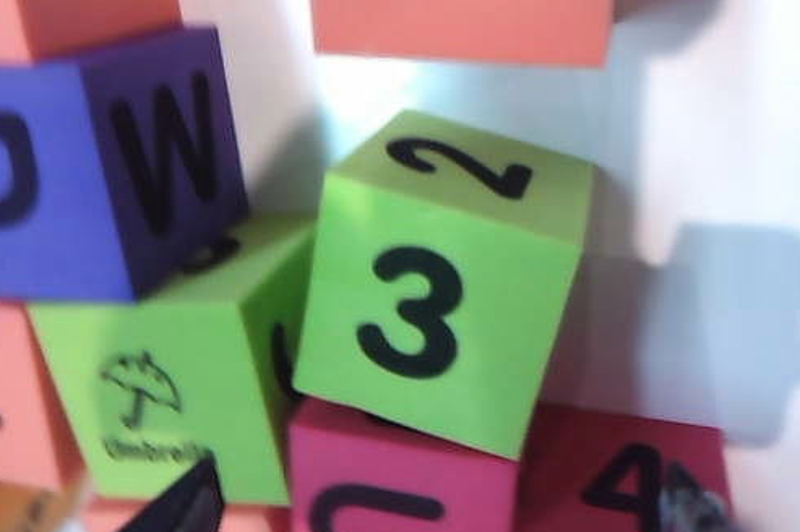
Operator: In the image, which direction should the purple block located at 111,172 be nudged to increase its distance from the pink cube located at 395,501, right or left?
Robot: left
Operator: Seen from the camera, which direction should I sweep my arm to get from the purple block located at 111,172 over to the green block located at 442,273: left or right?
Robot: right
